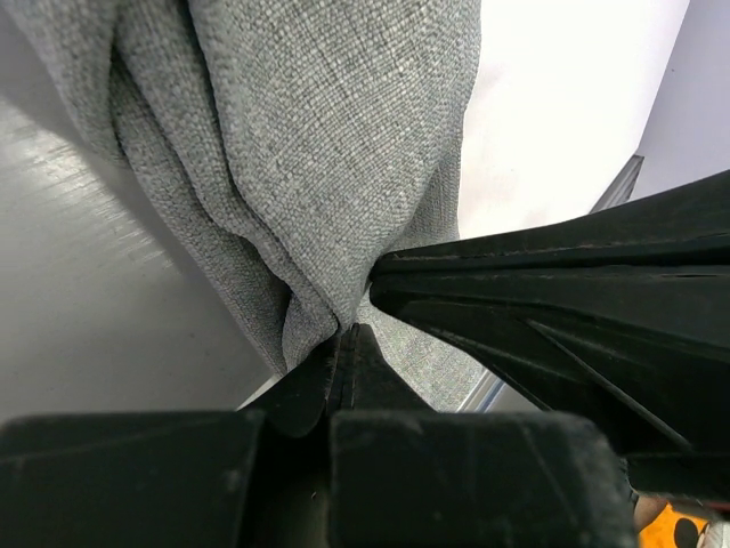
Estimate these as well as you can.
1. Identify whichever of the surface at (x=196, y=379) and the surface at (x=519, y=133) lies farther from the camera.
the surface at (x=519, y=133)
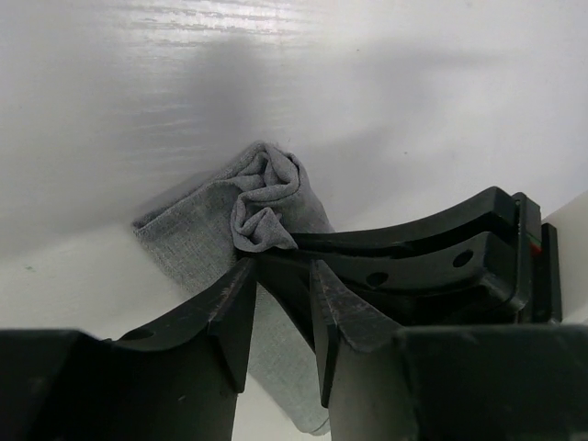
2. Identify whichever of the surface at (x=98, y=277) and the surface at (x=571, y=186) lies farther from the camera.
the surface at (x=571, y=186)
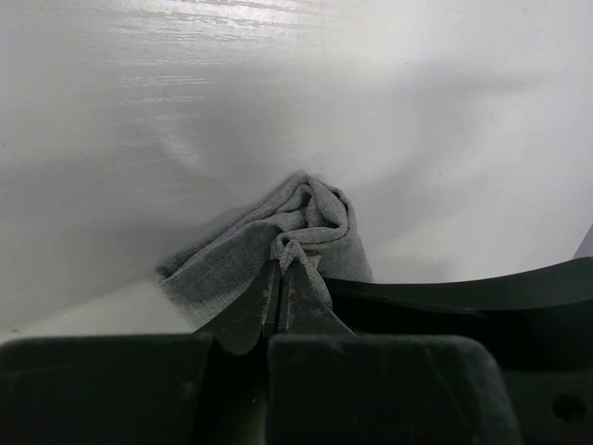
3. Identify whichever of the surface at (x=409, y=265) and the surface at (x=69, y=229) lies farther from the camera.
the surface at (x=409, y=265)
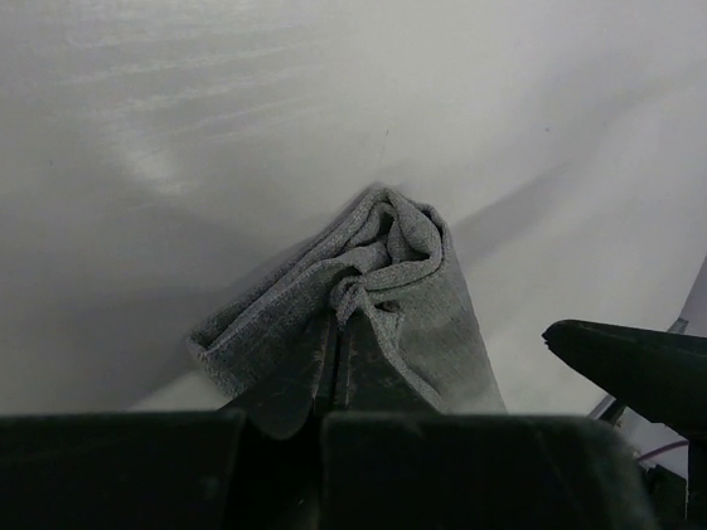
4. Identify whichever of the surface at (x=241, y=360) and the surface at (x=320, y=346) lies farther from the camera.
the surface at (x=241, y=360)
